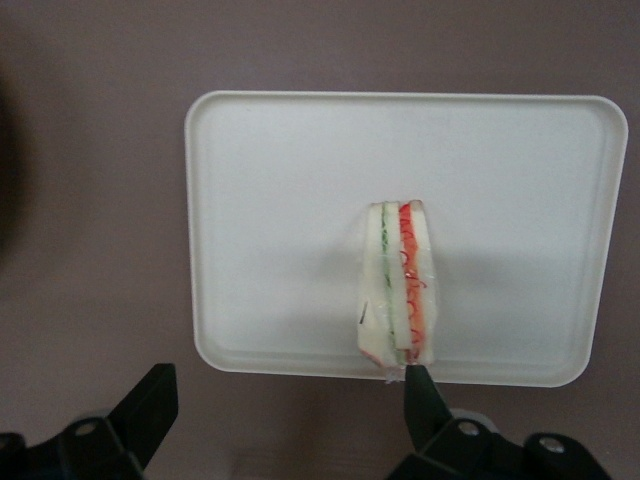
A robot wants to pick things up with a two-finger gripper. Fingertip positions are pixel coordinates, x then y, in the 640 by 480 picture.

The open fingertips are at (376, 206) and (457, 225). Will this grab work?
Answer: No

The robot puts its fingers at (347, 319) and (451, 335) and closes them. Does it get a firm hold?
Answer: Yes

